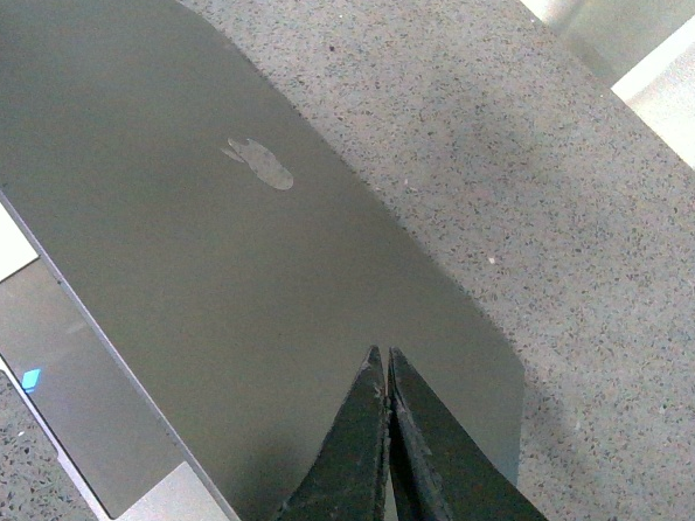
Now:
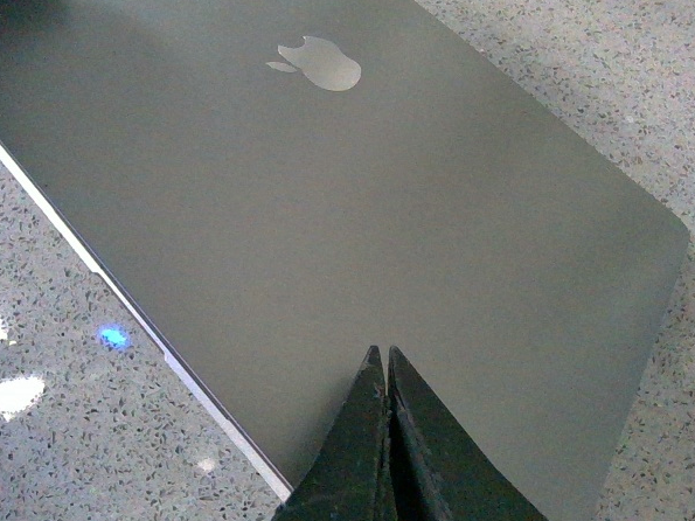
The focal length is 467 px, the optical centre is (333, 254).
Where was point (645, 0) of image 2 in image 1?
[513, 160]
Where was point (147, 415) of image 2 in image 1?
[33, 510]
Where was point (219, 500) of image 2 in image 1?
out of view
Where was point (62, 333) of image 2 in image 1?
out of view
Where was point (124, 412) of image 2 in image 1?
[10, 507]
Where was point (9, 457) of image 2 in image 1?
out of view
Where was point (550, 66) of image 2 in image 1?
[432, 208]
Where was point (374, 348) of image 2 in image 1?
on the gripper
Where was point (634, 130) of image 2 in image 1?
[494, 271]
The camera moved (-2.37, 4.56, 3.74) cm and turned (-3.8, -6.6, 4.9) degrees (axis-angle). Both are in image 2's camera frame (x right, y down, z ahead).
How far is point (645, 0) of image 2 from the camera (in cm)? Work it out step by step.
Same point in image 1: (513, 160)
Lens distortion: small
Without the rotation = (513, 160) rotated by (3.8, 6.6, -4.9) degrees = (571, 103)
Shift in y = 103 - 0 = 103 px
Pixels from centre = 103 - 254 = -151 px
Depth = (focal length × move down - pixels from centre × move ahead) / shift = (467 × 4.56 - (-151) × 3.74) / 103 = (2129.52 - (-564.74)) / 103 = 2694.26 / 103 = 26.2 cm
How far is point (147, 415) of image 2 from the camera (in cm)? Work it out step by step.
Same point in image 1: (33, 510)
Lens distortion: small
Without the rotation = (33, 510) rotated by (3.8, 6.6, -4.9) degrees = (131, 477)
Shift in y = 477 - 415 = 62 px
Pixels from centre = 477 - 254 = 223 px
Depth = (focal length × move down - pixels from centre × move ahead) / shift = (467 × 4.56 - 223 × 3.74) / 62 = (2129.52 - 834.02) / 62 = 1295.5 / 62 = 20.9 cm
